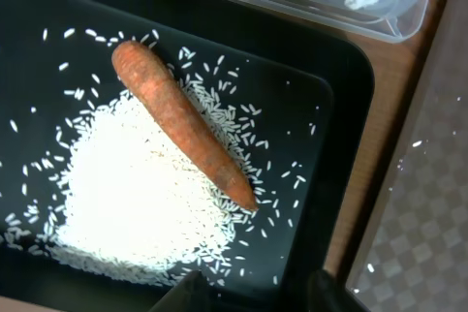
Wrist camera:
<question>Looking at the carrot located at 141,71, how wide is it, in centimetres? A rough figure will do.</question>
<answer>2 centimetres</answer>
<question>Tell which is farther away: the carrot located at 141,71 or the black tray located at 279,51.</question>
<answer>The black tray</answer>
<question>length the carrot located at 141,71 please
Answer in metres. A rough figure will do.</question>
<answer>0.13 metres</answer>
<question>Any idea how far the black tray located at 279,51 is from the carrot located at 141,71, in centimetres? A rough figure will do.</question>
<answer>9 centimetres</answer>
